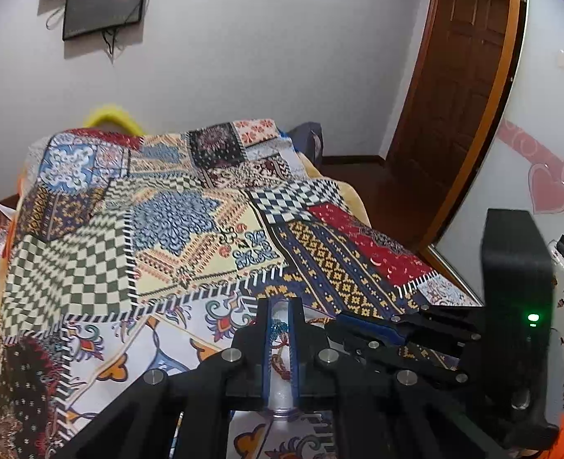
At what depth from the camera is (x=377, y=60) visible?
1.449 m

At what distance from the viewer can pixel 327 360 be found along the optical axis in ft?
0.242

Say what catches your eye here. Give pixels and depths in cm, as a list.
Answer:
- wooden door (458, 100): 127.9 cm

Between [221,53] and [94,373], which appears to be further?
[221,53]

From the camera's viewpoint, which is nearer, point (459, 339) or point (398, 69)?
point (459, 339)

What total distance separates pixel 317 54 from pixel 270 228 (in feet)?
4.772

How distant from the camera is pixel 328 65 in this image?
4.463 feet

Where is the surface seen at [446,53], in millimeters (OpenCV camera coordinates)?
(1189, -1302, 1218)

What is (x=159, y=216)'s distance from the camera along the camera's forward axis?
29.8 cm

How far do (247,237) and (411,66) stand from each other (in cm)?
210.2

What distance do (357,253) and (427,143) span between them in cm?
180.4

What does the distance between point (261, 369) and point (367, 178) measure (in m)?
2.043

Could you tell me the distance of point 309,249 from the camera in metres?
0.307

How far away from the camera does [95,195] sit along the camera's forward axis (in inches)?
14.48

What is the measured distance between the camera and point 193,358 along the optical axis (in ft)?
0.635

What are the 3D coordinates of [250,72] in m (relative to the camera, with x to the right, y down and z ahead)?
(-0.175, -0.870, 1.208)

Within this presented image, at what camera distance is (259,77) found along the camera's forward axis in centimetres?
125.1

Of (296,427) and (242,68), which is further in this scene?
(242,68)
